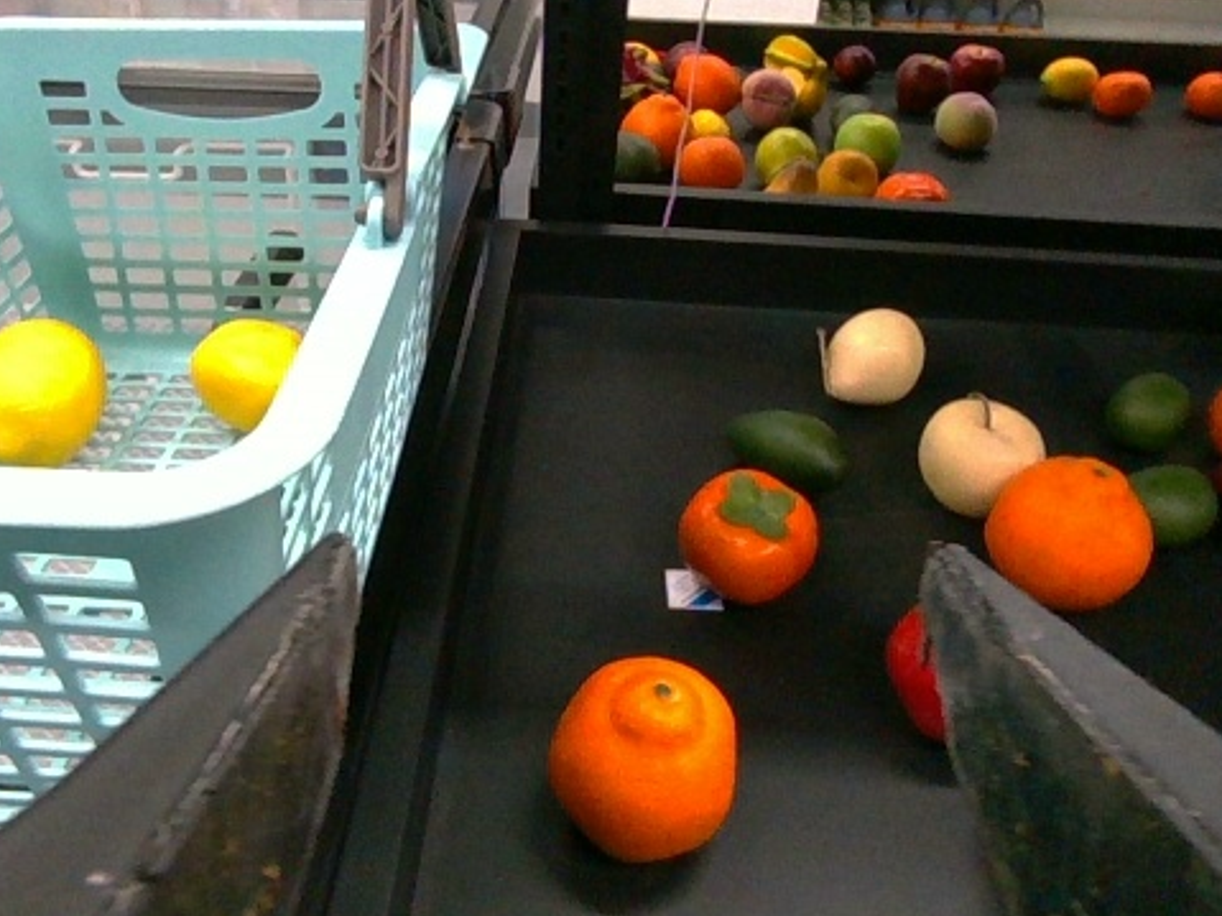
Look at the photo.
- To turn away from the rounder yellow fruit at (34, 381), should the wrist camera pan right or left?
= right
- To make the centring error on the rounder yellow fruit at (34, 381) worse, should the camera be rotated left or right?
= right
